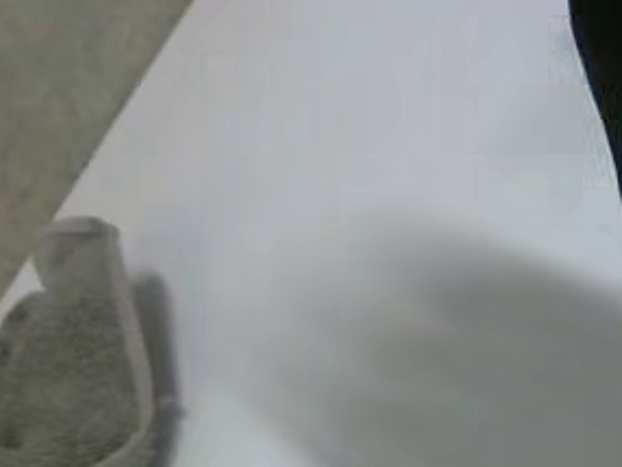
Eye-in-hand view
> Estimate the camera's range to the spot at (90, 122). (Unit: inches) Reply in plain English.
That's 26.0 inches.
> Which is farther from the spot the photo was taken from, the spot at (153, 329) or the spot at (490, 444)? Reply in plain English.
The spot at (153, 329) lies farther out.
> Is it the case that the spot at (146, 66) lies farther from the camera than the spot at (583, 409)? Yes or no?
yes
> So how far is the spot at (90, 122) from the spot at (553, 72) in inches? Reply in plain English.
Close to 17.4 inches.
